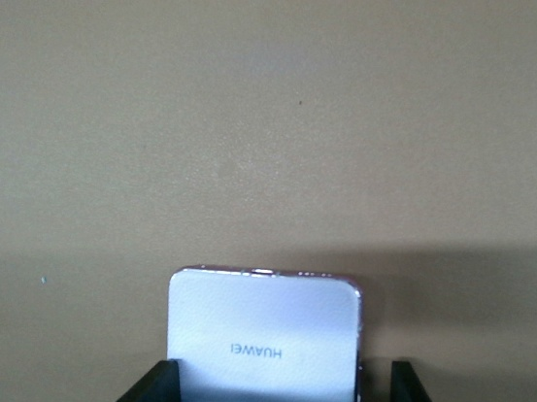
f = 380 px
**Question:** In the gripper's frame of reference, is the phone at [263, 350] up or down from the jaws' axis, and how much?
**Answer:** Up 1.9cm

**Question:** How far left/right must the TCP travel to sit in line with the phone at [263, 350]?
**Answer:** Left 0.8cm

